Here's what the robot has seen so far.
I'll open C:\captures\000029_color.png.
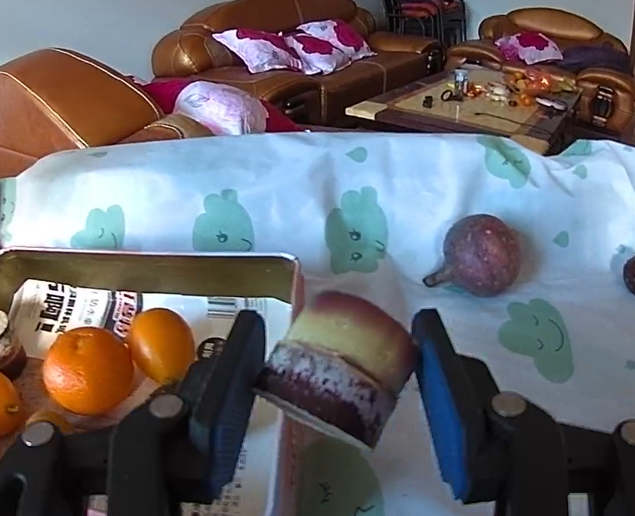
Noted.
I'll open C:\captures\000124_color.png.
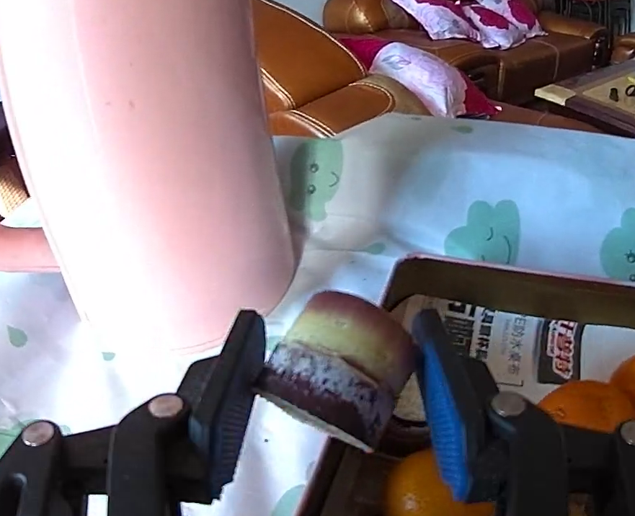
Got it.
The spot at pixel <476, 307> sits 0.21 m from the camera.
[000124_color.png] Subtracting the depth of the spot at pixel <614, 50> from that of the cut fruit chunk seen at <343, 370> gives -2.46 m.
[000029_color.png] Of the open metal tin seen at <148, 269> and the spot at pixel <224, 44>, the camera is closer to the open metal tin seen at <148, 269>.
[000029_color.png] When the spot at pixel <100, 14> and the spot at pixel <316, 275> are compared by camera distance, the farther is the spot at pixel <100, 14>.
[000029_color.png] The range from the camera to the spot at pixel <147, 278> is 0.25 m.
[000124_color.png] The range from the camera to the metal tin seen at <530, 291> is 0.19 m.
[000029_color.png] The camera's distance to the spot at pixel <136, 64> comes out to 2.27 m.
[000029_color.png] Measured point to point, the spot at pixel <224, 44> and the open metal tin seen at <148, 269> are 2.35 m apart.
